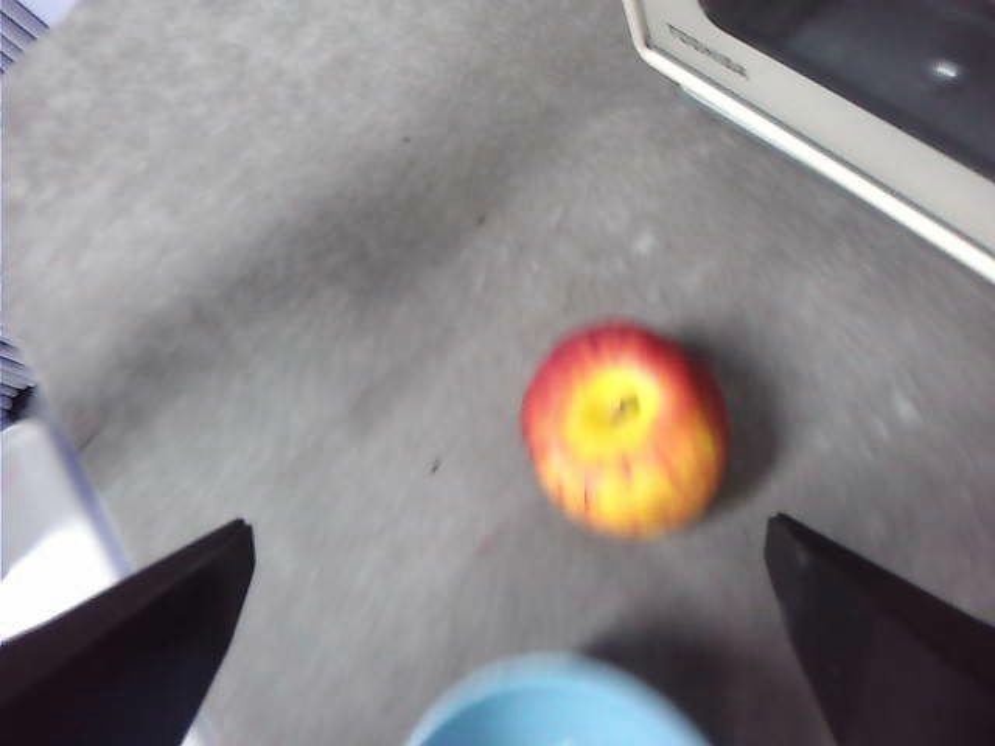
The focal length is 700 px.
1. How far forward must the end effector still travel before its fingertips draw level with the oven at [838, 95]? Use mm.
148
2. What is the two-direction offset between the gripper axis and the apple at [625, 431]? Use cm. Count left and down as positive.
-3.7, 2.9
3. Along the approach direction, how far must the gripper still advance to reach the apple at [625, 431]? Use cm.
10.2
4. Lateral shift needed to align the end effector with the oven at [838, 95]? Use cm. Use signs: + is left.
-10.9
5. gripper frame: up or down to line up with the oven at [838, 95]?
up
